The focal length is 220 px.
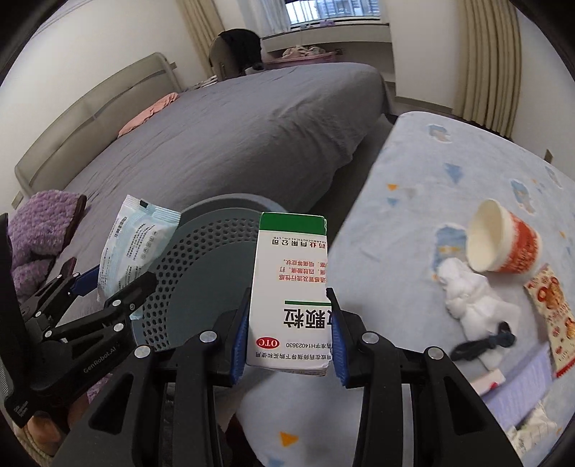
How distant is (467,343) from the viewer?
4.85 inches

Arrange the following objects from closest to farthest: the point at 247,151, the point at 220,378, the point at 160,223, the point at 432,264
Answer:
the point at 220,378
the point at 160,223
the point at 432,264
the point at 247,151

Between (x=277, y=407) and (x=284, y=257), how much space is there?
5.31 inches

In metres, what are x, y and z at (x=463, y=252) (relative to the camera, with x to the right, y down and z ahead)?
(0.191, 0.008, 0.187)

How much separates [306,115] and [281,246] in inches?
20.17

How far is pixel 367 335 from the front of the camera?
2.96 inches

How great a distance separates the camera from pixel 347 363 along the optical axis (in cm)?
6.6

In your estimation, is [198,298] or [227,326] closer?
[227,326]

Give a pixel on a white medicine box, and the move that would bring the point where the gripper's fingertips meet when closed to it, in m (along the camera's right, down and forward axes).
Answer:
(289, 287), offset (-0.001, -0.017, -0.027)

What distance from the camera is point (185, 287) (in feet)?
1.176

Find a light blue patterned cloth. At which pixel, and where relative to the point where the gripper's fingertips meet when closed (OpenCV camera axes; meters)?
[449,187], offset (0.224, -0.118, 0.114)

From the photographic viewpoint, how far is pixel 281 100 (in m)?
0.512

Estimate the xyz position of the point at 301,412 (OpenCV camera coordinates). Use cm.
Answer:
(1.0, 13.6, 14.2)

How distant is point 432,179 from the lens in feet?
0.849

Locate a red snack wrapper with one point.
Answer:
[550,308]

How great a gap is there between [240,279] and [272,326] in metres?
0.351

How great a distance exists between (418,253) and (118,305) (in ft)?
0.872

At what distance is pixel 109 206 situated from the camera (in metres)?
0.403

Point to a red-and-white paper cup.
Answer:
[503, 242]

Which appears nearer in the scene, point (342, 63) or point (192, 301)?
point (192, 301)

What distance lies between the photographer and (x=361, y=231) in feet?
0.769

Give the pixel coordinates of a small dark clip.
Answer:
(483, 342)
